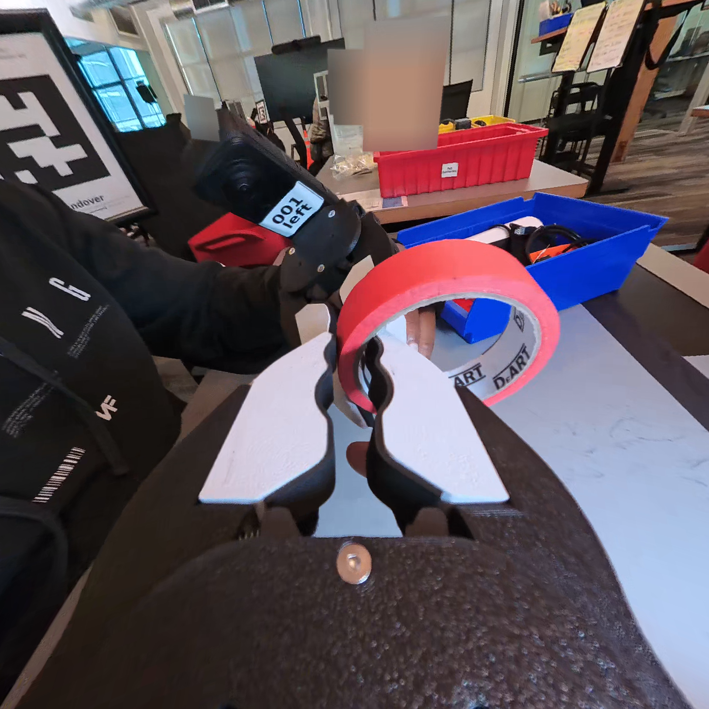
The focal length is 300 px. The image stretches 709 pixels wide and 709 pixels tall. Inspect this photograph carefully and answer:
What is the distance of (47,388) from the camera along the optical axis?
270 millimetres

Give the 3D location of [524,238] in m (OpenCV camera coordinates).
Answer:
(0.263, -0.179, 0.459)

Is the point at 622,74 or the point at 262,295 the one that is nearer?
the point at 262,295

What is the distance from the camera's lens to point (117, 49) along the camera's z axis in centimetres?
483.4

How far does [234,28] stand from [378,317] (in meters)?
7.505

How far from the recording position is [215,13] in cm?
483.8

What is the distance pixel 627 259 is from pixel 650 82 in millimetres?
4290

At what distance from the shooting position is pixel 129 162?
60.8 cm

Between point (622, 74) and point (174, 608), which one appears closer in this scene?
point (174, 608)

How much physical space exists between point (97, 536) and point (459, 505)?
352 mm

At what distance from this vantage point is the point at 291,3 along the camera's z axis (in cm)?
472.4

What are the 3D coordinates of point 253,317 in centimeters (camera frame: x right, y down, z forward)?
(-12.9, -4.8, 37.8)

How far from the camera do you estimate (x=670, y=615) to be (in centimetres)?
18.8

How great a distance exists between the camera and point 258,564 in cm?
4.9

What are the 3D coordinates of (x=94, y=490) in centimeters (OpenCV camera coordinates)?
(-24.1, 12.6, 27.6)

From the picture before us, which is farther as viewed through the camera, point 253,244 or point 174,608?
point 253,244

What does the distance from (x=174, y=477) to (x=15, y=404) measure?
0.305m

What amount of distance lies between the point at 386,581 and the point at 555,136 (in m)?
4.068

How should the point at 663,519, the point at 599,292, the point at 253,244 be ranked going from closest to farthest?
the point at 663,519 < the point at 599,292 < the point at 253,244

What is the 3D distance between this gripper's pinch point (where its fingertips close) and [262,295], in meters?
0.251

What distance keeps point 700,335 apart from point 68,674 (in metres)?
0.559

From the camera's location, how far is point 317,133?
115.95 inches

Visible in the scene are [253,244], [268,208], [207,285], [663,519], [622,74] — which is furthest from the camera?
[622,74]

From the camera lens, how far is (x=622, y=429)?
28.4 cm

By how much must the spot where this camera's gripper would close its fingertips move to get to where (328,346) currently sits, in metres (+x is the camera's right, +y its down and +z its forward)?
(-0.009, 0.006, -0.029)

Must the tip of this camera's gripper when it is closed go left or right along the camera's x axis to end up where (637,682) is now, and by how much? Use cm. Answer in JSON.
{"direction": "right", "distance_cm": 3.9}

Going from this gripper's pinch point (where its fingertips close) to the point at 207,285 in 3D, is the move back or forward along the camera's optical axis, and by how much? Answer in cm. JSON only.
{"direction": "forward", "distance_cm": 24.8}
